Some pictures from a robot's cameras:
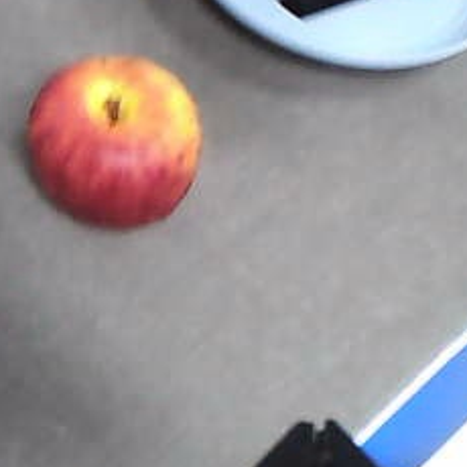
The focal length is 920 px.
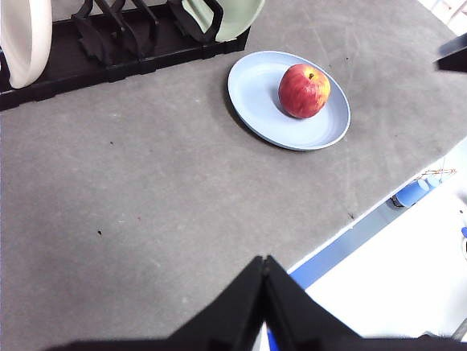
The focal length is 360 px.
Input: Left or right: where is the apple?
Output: right
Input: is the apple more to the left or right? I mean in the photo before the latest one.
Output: left
